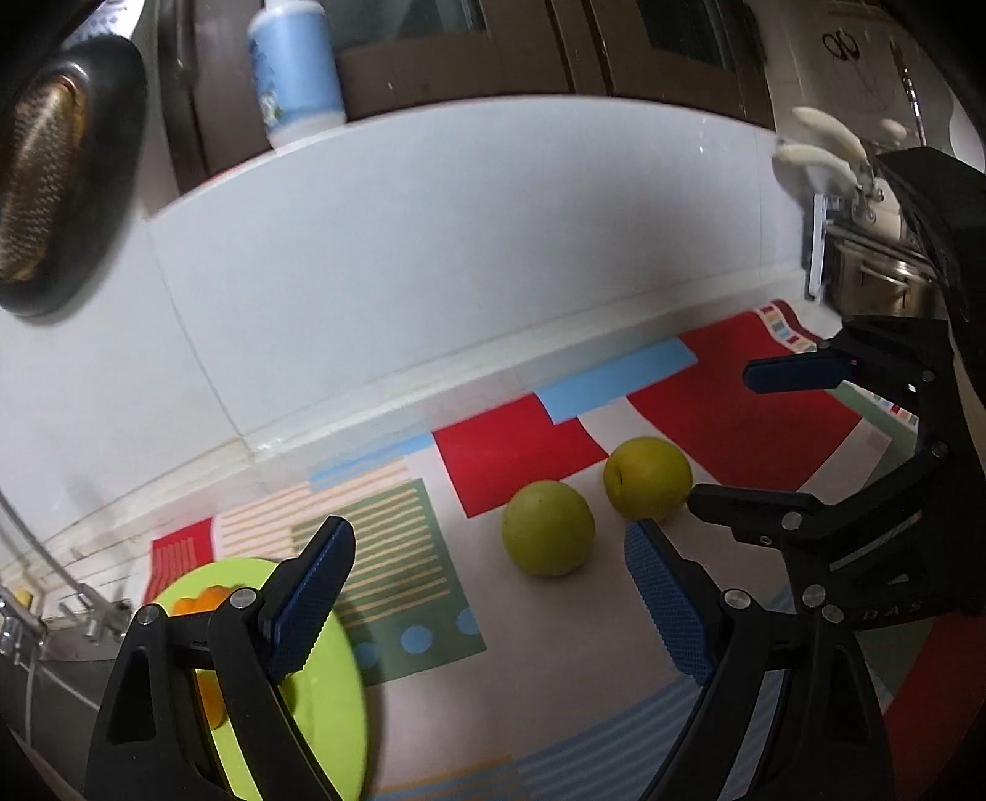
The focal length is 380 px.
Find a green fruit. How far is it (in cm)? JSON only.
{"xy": [549, 524], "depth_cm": 17.4}
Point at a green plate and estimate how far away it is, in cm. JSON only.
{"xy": [330, 707], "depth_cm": 12.8}
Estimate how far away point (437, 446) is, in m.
0.278
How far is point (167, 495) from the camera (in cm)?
23.8
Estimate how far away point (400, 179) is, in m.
0.208
